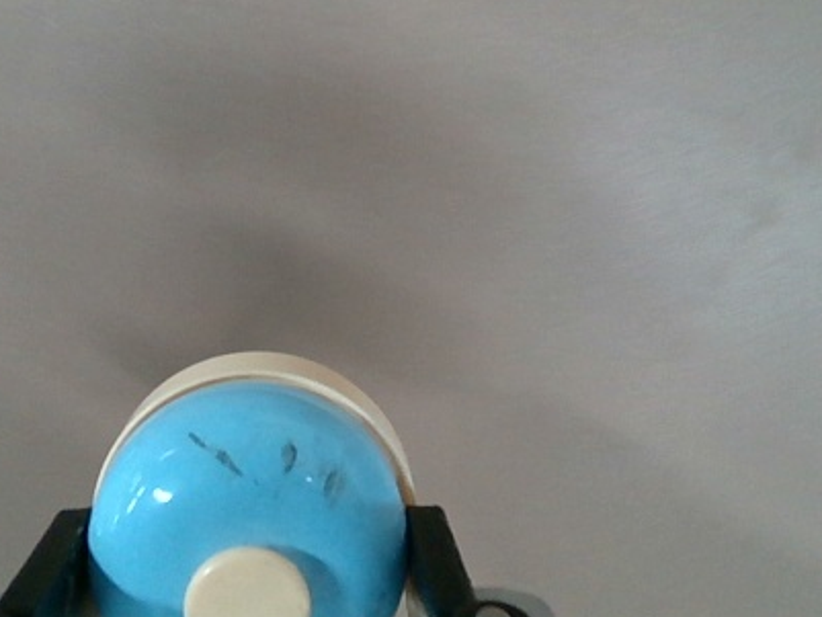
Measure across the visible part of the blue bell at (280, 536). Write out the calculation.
True size ≈ 5.4 cm
Opposite edges: (92, 517), (404, 549)
Size in the image = √((404 − 92)² + (549 − 517)²) = 314 px
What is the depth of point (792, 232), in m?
0.234
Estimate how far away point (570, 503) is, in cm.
25.9
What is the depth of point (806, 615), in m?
0.246
